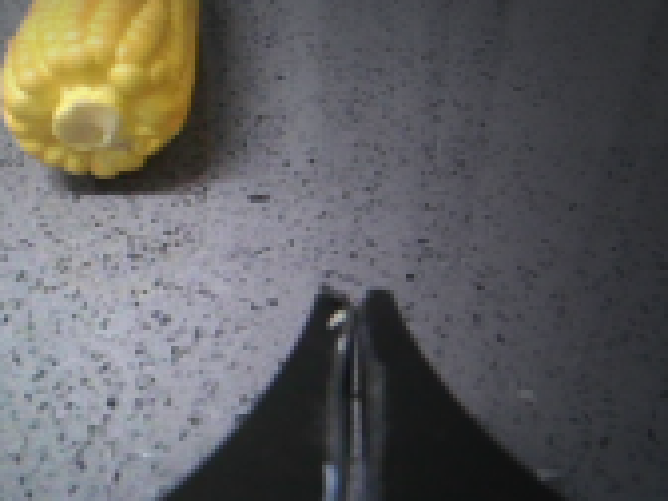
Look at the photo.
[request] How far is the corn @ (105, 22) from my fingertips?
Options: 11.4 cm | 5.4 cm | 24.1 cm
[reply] 11.4 cm
